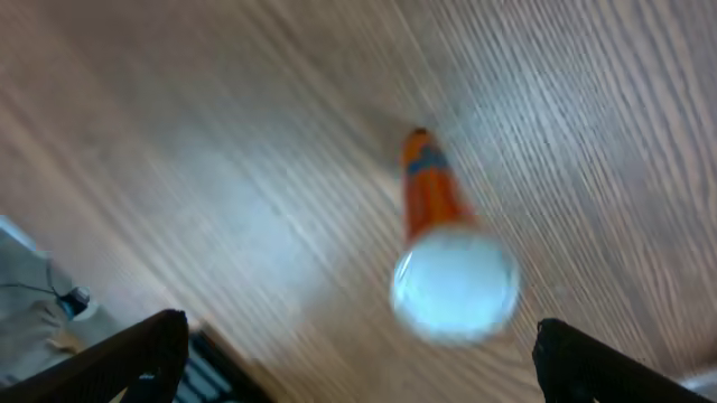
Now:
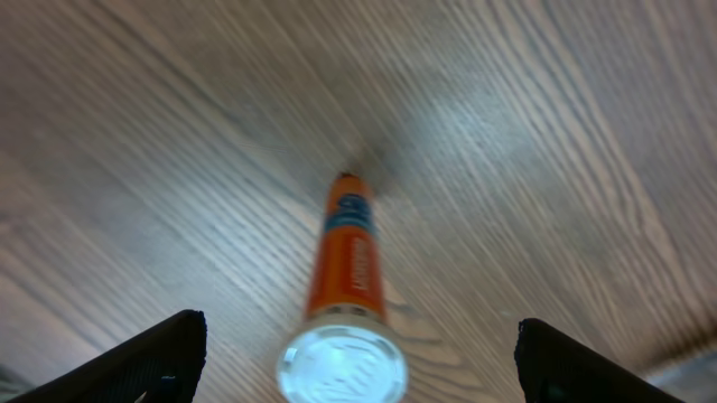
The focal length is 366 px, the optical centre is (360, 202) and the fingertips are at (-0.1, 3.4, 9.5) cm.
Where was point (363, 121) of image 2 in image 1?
[447, 77]
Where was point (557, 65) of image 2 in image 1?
[660, 33]
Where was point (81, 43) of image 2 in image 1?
out of view
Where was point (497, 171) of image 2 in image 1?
[576, 142]
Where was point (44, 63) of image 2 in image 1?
out of view
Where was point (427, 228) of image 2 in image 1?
[494, 194]
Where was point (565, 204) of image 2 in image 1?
[641, 183]
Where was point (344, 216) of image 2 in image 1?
[429, 161]
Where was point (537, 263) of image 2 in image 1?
[600, 242]
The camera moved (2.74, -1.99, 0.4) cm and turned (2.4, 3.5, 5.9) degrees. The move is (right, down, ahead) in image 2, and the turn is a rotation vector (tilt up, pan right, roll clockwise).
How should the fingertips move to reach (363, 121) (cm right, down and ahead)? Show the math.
Match in image 1: (447, 77)
Lens distortion: small
Without the rotation = (447, 77) rotated by (-2.4, -3.5, -5.9) degrees = (411, 88)
Shift in x = 411 - 363 = 48 px
Pixels from centre = 411 - 360 = 51 px
Depth = (focal length × move right - pixels from centre × move ahead) / shift = (366 × 2.74 - 51 × 0.4) / 48 = (1002.84 - 20.4) / 48 = 982.44 / 48 = 20.5 cm
Right of the camera = (x - centre x) × depth / focal length = (363 - 360) × 20.5 / 366 = 0.2 cm
Down from the camera = (y - centre y) × depth / focal length = (121 - 202) × 20.5 / 366 = -4.5 cm
Offset = (right, down, depth) - fingertips = (0.2, -4.5, 20.5) - (-0.1, 3.4, 9.5) = (0.3, -7.9, 11.0) cm
Between the fingers? no
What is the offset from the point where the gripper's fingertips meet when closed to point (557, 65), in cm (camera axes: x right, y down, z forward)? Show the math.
Match in image 1: (660, 33)
Lens distortion: small
Without the rotation = (660, 33) rotated by (-2.4, -3.5, -5.9) degrees = (603, 31)
Shift in x = 603 - 557 = 46 px
Pixels from centre = 603 - 360 = 243 px
Depth = (focal length × move right - pixels from centre × move ahead) / shift = (366 × 2.74 - 243 × 0.4) / 46 = (1002.84 - 97.2) / 46 = 905.64 / 46 = 19.7 cm
Right of the camera ≈ 10.8 cm
Down from the camera ≈ -7.5 cm
Offset = (right, down, depth) - fingertips = (10.8, -7.5, 19.7) - (-0.1, 3.4, 9.5) = (10.9, -10.9, 10.2) cm
Between the fingers? no
